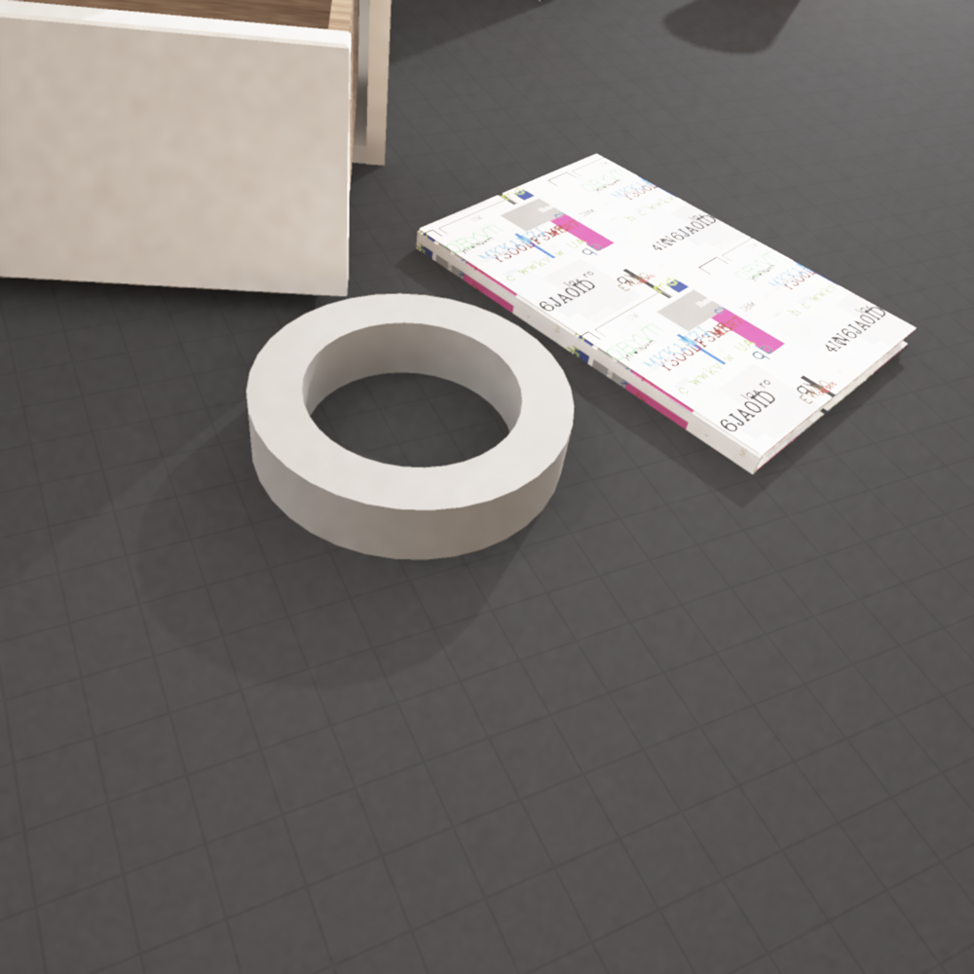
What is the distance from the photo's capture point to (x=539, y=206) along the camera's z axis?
0.452m

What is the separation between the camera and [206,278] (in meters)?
0.373

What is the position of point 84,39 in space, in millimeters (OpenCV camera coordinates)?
(-129, -144, 305)

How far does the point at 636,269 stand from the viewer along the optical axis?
42.4 centimetres

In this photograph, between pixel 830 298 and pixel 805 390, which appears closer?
pixel 805 390

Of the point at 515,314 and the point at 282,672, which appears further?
the point at 515,314

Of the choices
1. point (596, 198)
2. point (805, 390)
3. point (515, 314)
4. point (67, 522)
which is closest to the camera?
point (67, 522)

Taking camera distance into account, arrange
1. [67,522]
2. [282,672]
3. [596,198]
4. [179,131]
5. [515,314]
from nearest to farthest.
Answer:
[282,672]
[67,522]
[179,131]
[515,314]
[596,198]

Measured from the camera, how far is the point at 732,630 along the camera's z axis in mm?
303

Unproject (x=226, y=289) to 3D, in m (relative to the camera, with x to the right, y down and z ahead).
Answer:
(-0.104, -0.078, 0.378)

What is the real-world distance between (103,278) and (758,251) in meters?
0.288

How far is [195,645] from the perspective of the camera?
27.6 centimetres

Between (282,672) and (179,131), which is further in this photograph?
(179,131)

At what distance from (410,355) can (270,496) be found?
84 millimetres

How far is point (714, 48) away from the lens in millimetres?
642

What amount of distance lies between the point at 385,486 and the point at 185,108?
15.0cm

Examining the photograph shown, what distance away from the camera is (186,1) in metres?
0.489

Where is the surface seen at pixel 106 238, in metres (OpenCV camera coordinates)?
(-0.143, -0.094, 0.357)

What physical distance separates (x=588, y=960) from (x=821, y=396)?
23.6 centimetres

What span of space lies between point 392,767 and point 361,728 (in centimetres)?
1.4

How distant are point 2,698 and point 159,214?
0.184 meters

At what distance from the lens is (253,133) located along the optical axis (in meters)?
0.332

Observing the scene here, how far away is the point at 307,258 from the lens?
0.369m
